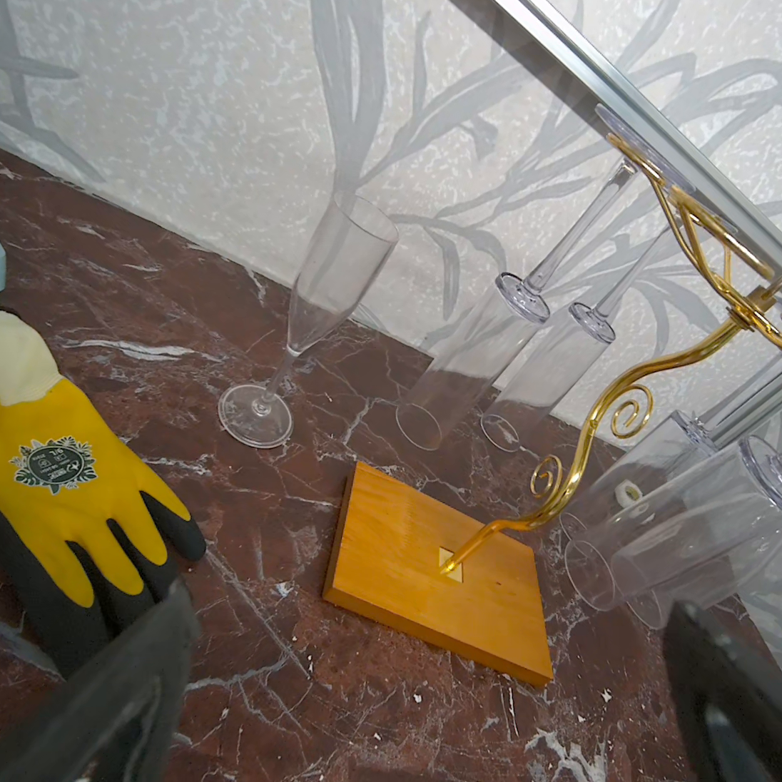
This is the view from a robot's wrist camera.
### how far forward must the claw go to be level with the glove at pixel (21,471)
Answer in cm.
About 15.2 cm

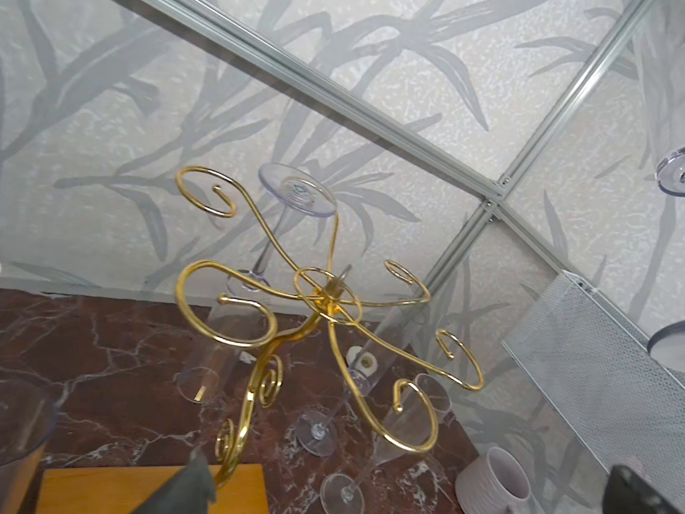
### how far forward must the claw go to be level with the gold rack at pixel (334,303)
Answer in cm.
About 19.4 cm

